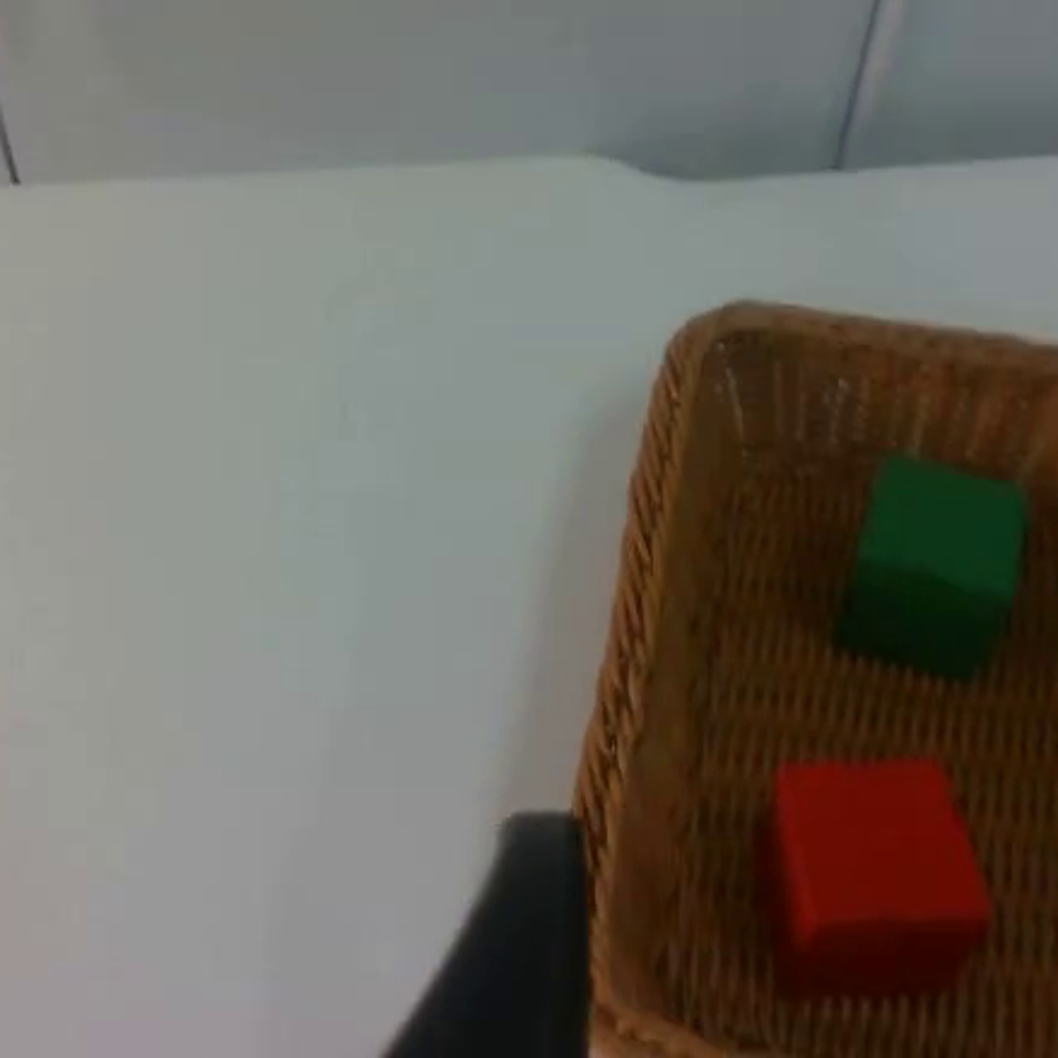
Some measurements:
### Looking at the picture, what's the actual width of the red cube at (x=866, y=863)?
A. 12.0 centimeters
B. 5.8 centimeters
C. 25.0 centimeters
B

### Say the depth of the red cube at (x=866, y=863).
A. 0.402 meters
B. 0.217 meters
A

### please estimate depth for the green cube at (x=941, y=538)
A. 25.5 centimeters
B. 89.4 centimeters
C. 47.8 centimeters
C

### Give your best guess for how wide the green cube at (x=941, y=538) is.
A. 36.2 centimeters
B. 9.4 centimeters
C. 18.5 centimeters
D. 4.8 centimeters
D

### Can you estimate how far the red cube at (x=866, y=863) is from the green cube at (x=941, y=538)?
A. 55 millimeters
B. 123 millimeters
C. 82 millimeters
B

